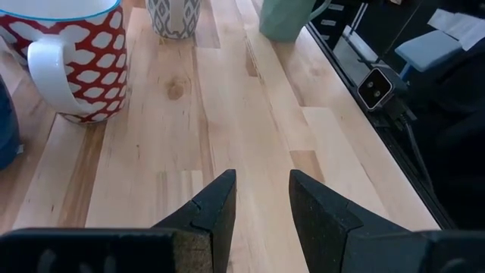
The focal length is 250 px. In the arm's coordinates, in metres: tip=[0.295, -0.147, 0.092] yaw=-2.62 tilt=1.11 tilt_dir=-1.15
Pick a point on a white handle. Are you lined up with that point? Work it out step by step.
White handle: pixel (46, 51)
Where the gripper would land if lowered straight down: (229, 256)
Error right in the picture ≈ -0.132 m
Error up in the picture ≈ 0.078 m
Picture right, in the arm's axes = (cos(yaw), sin(yaw)) = (cos(-2.62), sin(-2.62)) = (-0.867, -0.498)
Picture up, in the arm's axes = (-sin(yaw), cos(yaw)) = (0.498, -0.867)
Move = error right * picture right + error up * picture up = -0.132 * (-0.867, -0.498) + 0.078 * (0.498, -0.867) = (0.153, -0.002) m
New position = tip + move = (0.295, -0.147) + (0.153, -0.002) = (0.448, -0.149) m
Distance to move = sqrt(0.153^2 + (-0.002)^2) = 0.153 m
Lined up (within 0.02 m)? 0.153 >= 0.02, so no
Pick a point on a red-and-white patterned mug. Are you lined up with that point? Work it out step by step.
Red-and-white patterned mug: pixel (63, 34)
Where the gripper would land if lowered straight down: (229, 256)
Error right in the picture ≈ -0.129 m
Error up in the picture ≈ 0.095 m
Picture right, in the arm's axes = (cos(yaw), sin(yaw)) = (cos(-2.62), sin(-2.62)) = (-0.867, -0.498)
Picture up, in the arm's axes = (-sin(yaw), cos(yaw)) = (0.498, -0.867)
Move = error right * picture right + error up * picture up = -0.129 * (-0.867, -0.498) + 0.095 * (0.498, -0.867) = (0.159, -0.018) m
New position = tip + move = (0.295, -0.147) + (0.159, -0.018) = (0.454, -0.165) m
Distance to move = sqrt(0.159^2 + (-0.018)^2) = 0.160 m
Lined up (within 0.02 m)? 0.160 >= 0.02, so no
